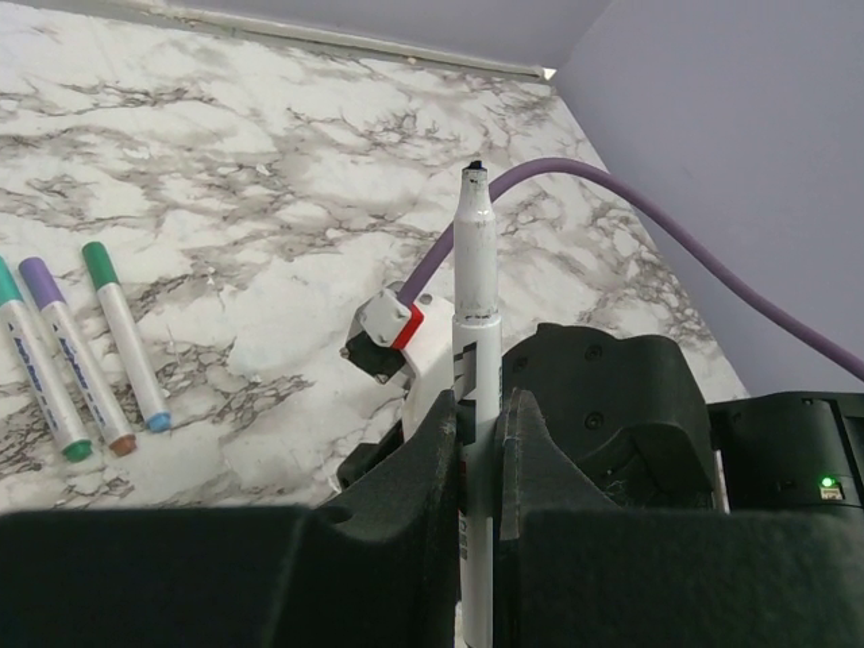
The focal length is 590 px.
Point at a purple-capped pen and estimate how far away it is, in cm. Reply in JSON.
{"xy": [97, 392], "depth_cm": 31.3}
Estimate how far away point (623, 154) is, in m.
0.865
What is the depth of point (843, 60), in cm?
66.3
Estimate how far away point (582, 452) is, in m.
0.178
